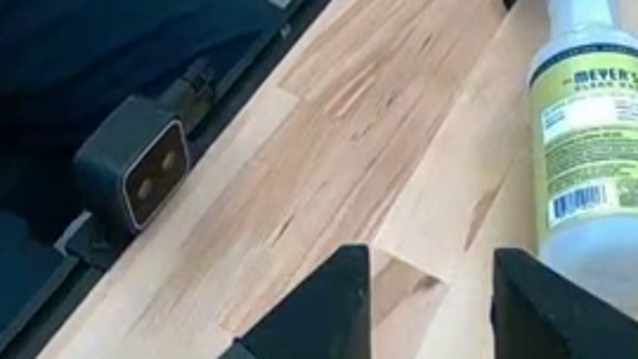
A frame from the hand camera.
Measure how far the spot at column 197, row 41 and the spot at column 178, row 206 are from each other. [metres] About 0.238 m apart.
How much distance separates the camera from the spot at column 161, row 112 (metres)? I'd estimate 0.342 m.
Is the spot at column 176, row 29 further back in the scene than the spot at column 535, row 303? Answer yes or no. yes
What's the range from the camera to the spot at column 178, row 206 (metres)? Maybe 0.376 m.
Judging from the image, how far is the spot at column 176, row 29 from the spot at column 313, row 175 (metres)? approx 0.243 m
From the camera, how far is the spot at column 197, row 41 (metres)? Looks like 0.581 m.
